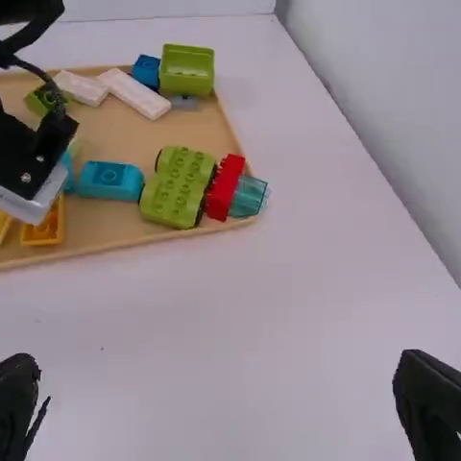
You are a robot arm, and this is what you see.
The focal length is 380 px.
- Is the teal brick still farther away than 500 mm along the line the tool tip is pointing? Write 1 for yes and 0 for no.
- 0
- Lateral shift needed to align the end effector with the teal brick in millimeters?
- Just about 106 mm left.
